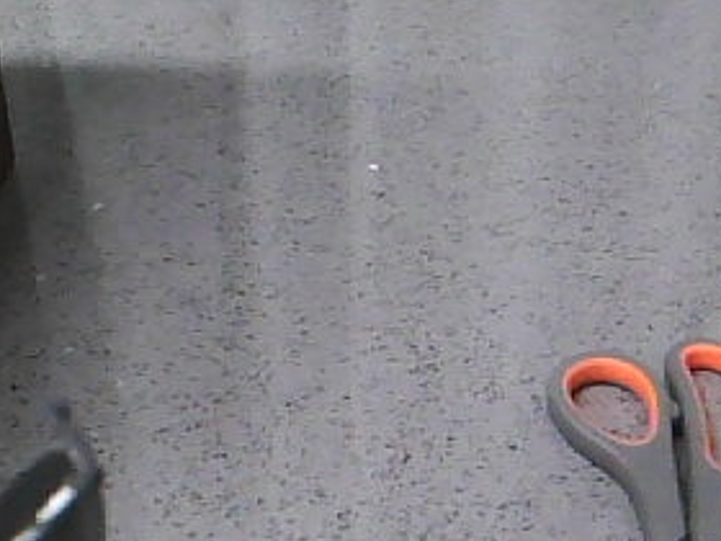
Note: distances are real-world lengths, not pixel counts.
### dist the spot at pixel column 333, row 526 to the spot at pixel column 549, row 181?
Around 22 cm

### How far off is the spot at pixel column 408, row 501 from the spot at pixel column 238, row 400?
Around 7 cm

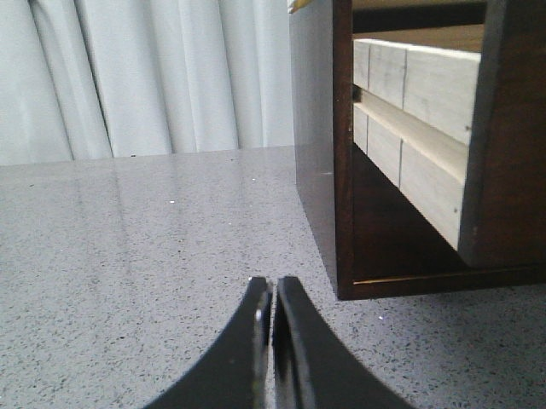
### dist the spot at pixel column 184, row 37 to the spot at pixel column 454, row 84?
Around 65 cm

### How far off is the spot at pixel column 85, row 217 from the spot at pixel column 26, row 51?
Around 39 cm

